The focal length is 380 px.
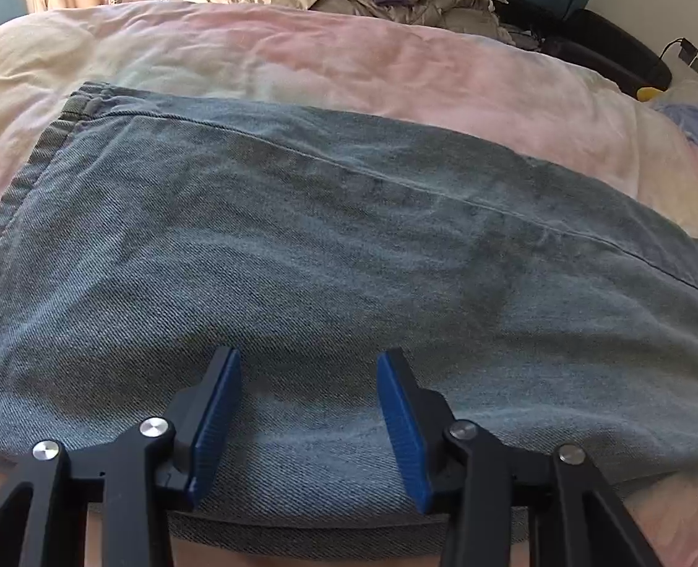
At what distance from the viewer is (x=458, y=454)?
7.5cm

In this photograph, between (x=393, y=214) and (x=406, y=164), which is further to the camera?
(x=406, y=164)

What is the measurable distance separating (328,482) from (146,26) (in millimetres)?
387

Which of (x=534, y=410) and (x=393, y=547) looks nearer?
(x=393, y=547)

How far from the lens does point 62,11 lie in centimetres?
24.3

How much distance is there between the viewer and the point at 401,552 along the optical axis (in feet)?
0.34

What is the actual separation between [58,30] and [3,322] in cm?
33.0

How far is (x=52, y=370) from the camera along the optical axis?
95 millimetres

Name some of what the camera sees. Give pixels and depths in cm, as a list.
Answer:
- pink bedspread (244, 43): 27.7 cm

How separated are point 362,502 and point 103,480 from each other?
0.07m

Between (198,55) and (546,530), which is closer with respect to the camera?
(546,530)

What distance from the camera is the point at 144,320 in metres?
0.11

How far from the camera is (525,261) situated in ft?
0.64

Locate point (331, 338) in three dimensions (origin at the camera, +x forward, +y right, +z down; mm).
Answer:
(139, -6, 20)

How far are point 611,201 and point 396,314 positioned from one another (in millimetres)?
215

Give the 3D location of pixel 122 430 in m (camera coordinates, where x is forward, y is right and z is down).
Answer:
(0.096, -0.068, 0.047)

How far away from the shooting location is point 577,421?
13.1 centimetres

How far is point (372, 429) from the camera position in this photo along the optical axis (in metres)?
0.12
